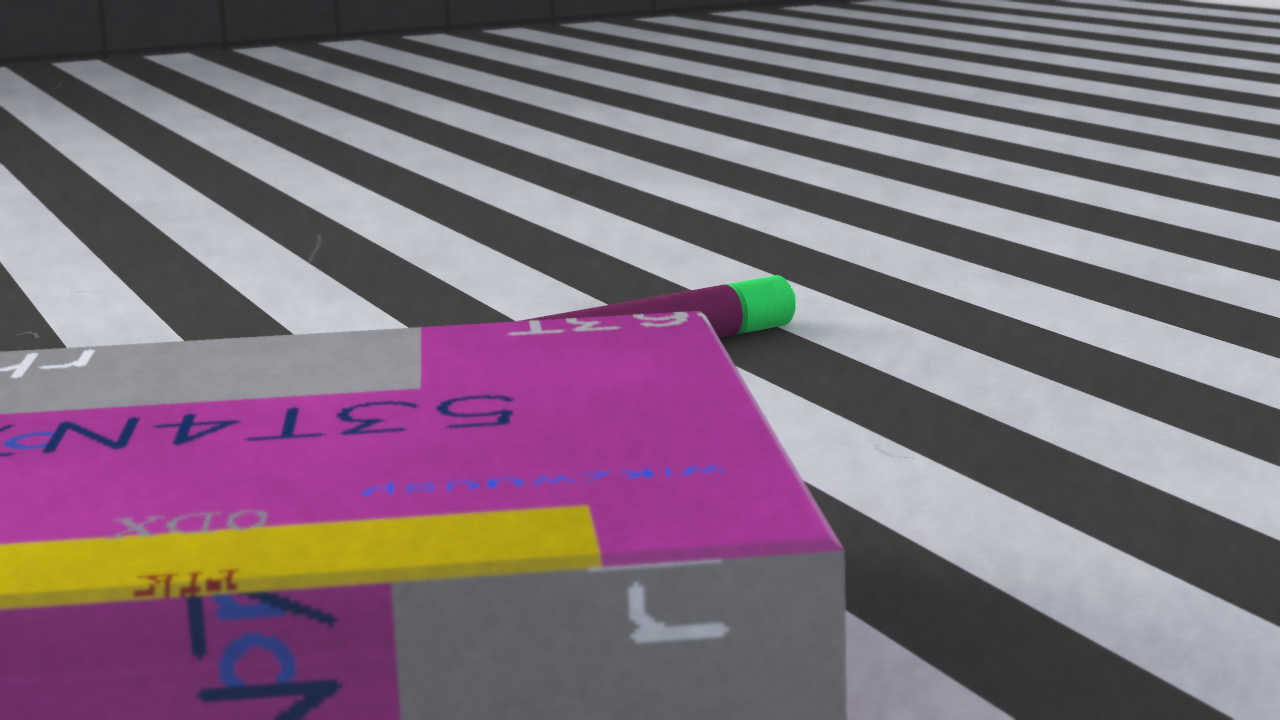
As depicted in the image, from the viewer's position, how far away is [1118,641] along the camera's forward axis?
201 millimetres

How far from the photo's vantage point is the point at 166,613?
149 millimetres

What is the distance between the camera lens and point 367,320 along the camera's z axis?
34.7 cm

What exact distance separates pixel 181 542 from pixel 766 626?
4.5 centimetres

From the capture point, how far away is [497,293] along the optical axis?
36.4cm

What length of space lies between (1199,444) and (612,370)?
3.74 inches

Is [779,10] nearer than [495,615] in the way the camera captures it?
No

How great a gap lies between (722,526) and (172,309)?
22.4 cm

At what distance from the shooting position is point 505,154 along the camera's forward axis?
20.55 inches

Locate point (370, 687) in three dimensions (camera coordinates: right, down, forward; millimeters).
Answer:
(-20, 24, 151)

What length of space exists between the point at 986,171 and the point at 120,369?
11.58 inches

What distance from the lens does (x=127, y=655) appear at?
149 mm

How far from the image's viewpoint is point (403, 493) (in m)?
0.167

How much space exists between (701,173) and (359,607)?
1.114 ft

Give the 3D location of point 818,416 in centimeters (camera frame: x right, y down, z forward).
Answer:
(2.4, 0.8, 28.1)

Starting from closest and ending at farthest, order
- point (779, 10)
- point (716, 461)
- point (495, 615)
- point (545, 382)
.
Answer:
1. point (495, 615)
2. point (716, 461)
3. point (545, 382)
4. point (779, 10)

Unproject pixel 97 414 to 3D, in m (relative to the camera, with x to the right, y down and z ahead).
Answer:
(-0.051, 0.005, 0.194)

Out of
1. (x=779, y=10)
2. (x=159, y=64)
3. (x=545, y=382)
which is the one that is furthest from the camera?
(x=779, y=10)

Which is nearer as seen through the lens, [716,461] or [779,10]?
[716,461]

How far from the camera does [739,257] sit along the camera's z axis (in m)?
0.387

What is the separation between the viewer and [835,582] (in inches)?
6.03

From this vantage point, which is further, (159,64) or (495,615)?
(159,64)
